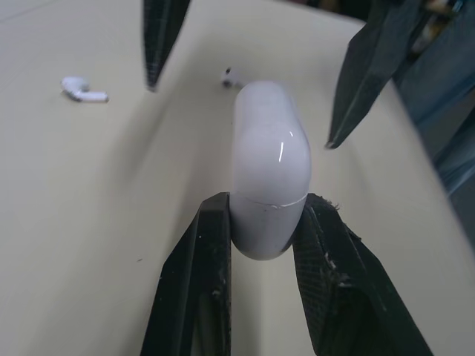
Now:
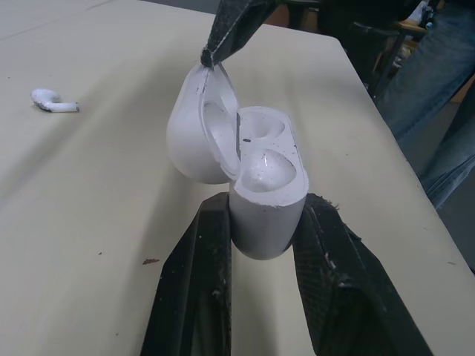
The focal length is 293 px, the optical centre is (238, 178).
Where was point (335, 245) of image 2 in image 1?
on the gripper
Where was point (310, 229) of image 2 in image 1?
on the gripper
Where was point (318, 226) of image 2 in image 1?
on the gripper
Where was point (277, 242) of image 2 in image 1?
on the gripper
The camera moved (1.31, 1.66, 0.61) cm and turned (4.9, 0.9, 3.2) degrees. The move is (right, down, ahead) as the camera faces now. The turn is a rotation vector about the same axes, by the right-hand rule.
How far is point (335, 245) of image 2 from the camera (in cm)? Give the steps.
Match in image 1: it moves with the camera, so can't triangulate
Estimated depth ~ 6.6 cm
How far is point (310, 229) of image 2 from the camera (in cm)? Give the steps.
Match in image 1: it moves with the camera, so can't triangulate
Estimated depth ~ 7.2 cm
